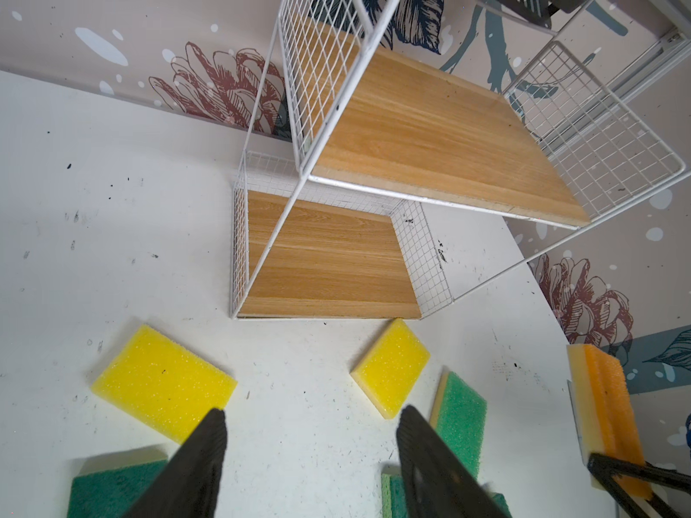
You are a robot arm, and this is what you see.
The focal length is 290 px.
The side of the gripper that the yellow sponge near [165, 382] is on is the left.
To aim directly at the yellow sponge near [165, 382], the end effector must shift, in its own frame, down.
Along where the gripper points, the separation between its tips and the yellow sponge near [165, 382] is 14 centimetres.
